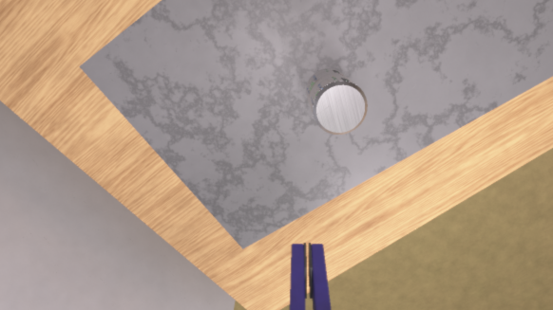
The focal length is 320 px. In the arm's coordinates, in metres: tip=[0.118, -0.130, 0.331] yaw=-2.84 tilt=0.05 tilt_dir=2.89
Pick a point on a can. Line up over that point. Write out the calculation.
Can: at (335, 101)
Spot straight below the gripper: (288, 82)
Error right in the image ≈ 0.054 m
Error up in the image ≈ -0.004 m
Image right, in the arm's axes = (cos(yaw), sin(yaw)) = (cos(-2.84), sin(-2.84)) = (-0.955, -0.297)
Image up, in the arm's axes = (-sin(yaw), cos(yaw)) = (0.297, -0.955)
Move = error right × image right + error up × image up = 0.054 × (-0.955, -0.297) + (-0.004) × (0.297, -0.955) = (-0.053, -0.012) m
New position = tip + move = (0.118, -0.130) + (-0.053, -0.012) = (0.065, -0.142) m
Distance to move = √((-0.053)² + (-0.012)²) = 0.054 m
Lined up before moving (within 0.02 m)? 0.054 ≥ 0.02, so no
